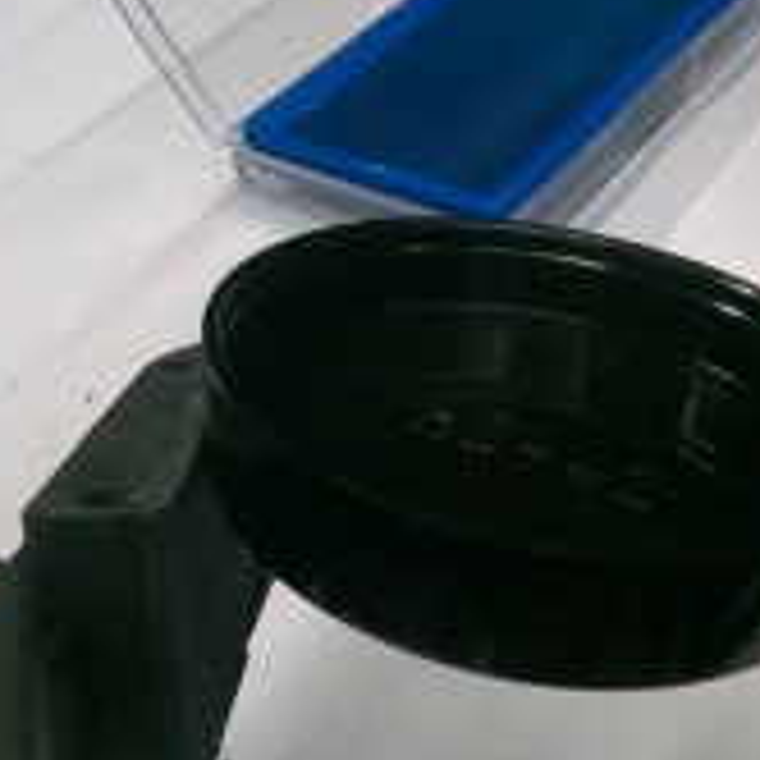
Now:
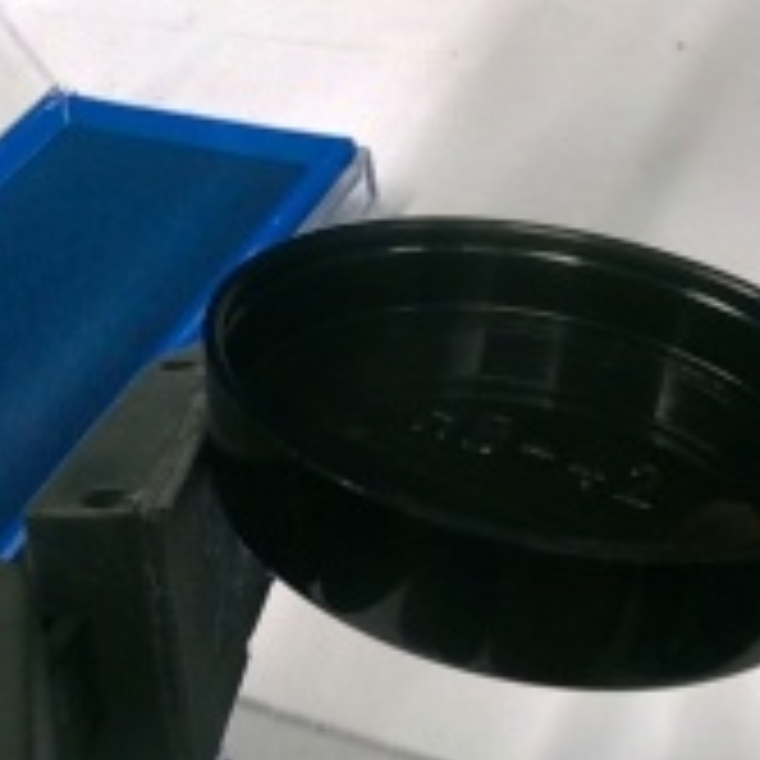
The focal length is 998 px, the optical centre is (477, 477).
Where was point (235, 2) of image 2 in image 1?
out of view
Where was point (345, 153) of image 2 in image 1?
out of view
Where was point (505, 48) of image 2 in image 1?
out of view
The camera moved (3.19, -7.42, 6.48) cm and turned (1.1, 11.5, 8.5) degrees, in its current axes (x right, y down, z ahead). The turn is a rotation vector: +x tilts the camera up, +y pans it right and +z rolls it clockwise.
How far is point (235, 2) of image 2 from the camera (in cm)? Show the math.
In image 1: out of view, so can't triangulate
Depth ~ 29.6 cm
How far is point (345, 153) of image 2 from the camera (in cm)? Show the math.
In image 1: out of view, so can't triangulate
Depth ~ 21.3 cm
